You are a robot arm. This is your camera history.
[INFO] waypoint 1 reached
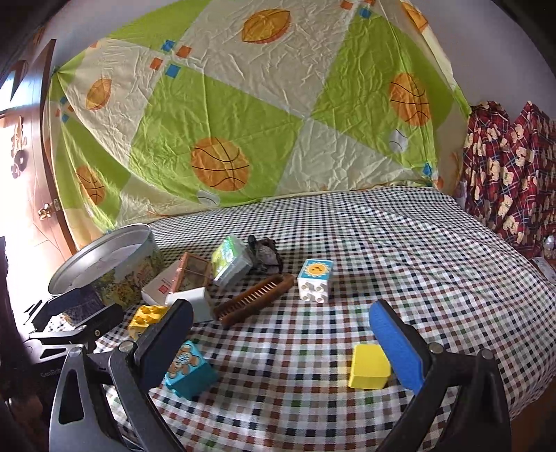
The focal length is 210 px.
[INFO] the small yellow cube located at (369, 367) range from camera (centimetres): 12.2
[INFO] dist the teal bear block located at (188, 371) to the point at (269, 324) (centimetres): 9.8
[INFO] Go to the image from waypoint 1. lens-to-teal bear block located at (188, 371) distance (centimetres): 13.1
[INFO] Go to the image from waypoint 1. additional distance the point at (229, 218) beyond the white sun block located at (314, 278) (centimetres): 29.9
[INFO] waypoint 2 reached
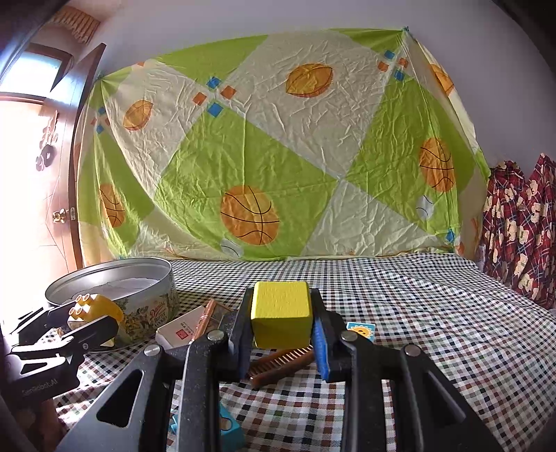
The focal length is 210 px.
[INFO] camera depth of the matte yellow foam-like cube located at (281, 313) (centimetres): 9.2
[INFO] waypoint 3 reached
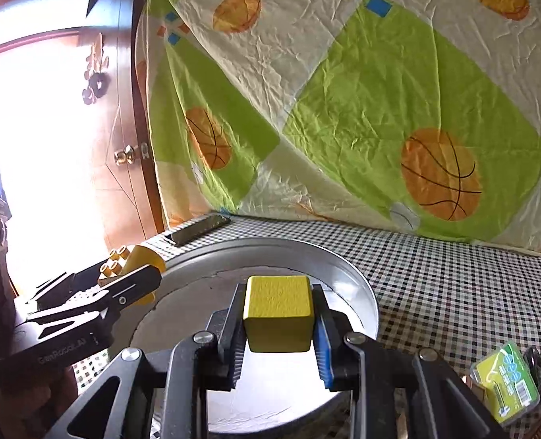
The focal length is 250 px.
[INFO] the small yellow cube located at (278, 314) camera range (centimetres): 8.8
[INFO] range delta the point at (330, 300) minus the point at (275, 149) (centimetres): -22.5
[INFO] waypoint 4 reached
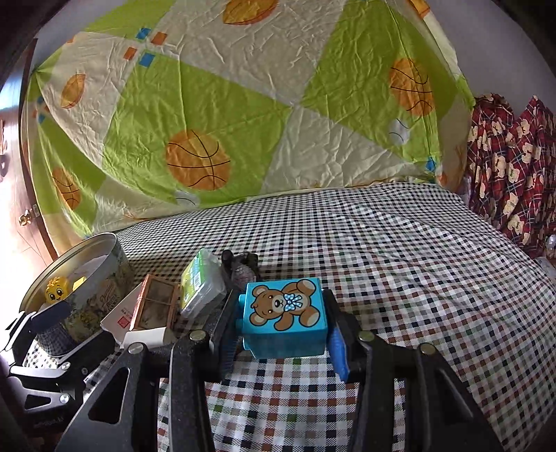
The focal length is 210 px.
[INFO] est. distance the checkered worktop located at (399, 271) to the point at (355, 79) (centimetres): 42.1
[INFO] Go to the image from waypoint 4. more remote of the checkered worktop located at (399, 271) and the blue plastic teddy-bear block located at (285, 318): checkered worktop
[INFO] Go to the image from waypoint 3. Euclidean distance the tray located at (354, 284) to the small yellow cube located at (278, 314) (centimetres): 18.8
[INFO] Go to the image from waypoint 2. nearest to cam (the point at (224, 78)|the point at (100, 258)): point at (224, 78)
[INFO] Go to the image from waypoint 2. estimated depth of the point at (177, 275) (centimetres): 48.4
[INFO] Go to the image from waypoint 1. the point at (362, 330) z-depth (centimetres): 17.8
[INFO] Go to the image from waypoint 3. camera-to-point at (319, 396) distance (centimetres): 16.4
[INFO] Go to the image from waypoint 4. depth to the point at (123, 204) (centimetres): 49.6
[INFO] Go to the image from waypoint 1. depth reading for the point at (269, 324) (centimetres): 20.7
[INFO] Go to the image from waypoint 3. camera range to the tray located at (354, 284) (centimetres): 25.0
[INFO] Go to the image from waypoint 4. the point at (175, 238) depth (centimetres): 40.1
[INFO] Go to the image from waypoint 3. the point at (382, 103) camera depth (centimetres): 34.2
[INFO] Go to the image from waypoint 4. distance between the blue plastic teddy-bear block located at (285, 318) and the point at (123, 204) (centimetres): 62.6
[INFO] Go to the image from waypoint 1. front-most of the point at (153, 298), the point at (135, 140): point at (153, 298)
